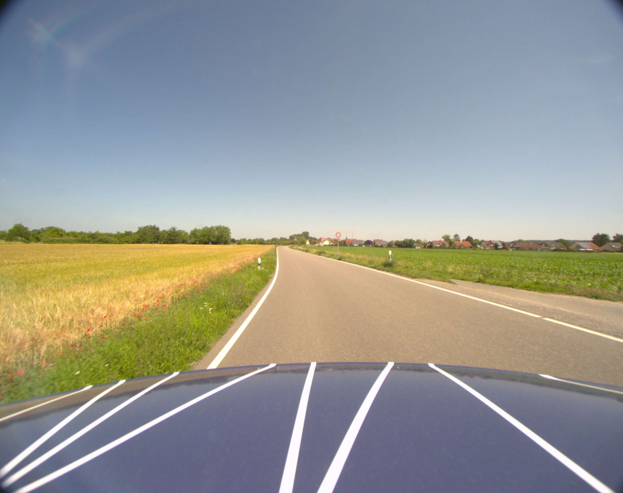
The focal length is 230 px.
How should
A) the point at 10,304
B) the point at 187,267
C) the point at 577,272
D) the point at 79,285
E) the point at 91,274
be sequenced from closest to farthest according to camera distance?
the point at 10,304 < the point at 79,285 < the point at 91,274 < the point at 187,267 < the point at 577,272

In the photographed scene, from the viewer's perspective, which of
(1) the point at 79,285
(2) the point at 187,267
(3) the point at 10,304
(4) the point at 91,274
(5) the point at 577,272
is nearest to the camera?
(3) the point at 10,304

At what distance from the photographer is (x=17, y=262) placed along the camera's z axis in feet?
57.5

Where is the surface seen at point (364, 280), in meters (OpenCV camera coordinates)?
(2.37, 1.53, 10.21)

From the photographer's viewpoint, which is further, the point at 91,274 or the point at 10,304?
the point at 91,274

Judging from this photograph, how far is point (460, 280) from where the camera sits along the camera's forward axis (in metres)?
12.0

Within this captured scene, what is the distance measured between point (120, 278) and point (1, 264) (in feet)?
40.4

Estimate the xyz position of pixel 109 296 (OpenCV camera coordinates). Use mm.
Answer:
(-6593, 1622, 7576)

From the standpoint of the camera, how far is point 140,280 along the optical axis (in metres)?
10.3

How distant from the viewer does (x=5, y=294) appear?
317 inches

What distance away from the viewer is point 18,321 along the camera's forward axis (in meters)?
5.20

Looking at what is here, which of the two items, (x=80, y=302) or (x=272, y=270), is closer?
(x=80, y=302)

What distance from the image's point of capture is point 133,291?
322 inches

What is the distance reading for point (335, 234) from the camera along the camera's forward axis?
24.8m

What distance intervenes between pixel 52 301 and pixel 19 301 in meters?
1.59

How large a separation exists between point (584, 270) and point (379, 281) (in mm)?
24017

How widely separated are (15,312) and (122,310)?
3.17 meters

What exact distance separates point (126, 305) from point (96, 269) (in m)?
11.5

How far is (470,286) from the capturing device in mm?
10379

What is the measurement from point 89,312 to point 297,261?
17.1m

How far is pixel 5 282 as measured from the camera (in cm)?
1000

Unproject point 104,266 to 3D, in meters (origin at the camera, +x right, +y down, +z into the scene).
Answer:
(-14.86, 1.43, 16.61)

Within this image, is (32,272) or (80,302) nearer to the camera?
(80,302)
